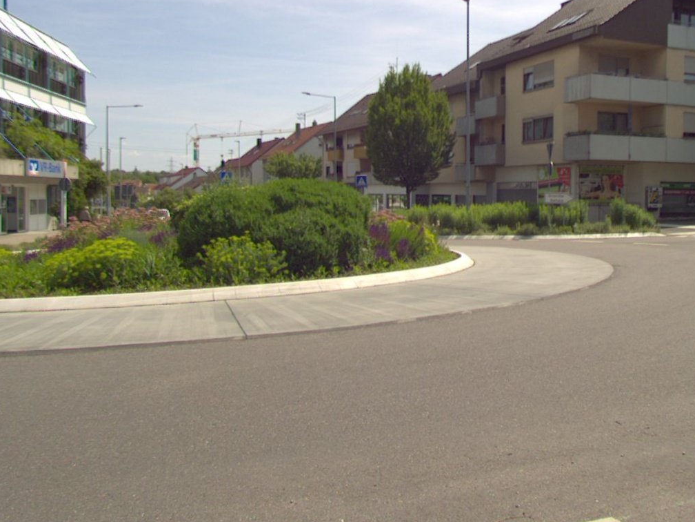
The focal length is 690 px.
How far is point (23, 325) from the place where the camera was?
9080mm

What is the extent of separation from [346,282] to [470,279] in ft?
7.71

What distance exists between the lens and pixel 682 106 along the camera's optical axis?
108ft

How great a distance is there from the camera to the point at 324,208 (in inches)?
510

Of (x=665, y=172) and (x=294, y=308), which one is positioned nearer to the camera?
(x=294, y=308)

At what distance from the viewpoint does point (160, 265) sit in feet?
38.6

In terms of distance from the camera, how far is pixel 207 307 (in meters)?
9.95

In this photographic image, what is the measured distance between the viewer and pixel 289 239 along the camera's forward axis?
477 inches

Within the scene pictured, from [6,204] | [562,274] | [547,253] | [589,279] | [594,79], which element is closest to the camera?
[589,279]

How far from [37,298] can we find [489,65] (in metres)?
33.7

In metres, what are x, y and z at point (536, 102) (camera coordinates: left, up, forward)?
(-10.26, 8.34, 36.10)

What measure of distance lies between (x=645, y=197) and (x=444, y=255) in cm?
2315

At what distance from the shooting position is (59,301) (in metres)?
10.5

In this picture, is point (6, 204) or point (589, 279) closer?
point (589, 279)

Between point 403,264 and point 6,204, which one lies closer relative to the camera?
point 403,264

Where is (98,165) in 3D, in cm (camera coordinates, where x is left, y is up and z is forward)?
(1781, 678, 5108)

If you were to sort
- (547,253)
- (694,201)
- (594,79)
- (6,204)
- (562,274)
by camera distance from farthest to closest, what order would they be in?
1. (6,204)
2. (694,201)
3. (594,79)
4. (547,253)
5. (562,274)

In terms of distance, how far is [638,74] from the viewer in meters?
33.9

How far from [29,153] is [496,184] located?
88.6 ft

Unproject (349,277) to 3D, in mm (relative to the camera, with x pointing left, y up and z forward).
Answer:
(-54, -260, 11921)

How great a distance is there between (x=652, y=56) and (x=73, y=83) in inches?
1748

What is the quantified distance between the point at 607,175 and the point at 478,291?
27.2 metres

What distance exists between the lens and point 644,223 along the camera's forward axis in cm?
2795
